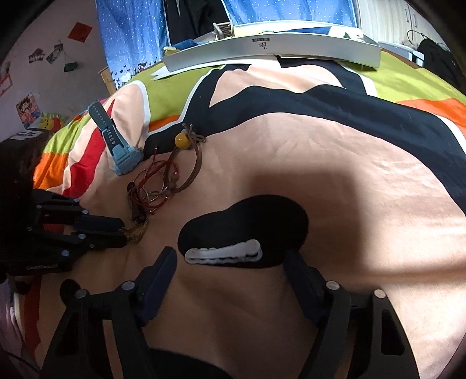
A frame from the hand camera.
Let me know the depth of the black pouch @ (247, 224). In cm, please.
13
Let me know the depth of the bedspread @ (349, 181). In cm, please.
10
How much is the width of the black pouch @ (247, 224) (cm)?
5
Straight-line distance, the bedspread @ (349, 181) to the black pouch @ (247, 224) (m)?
0.08
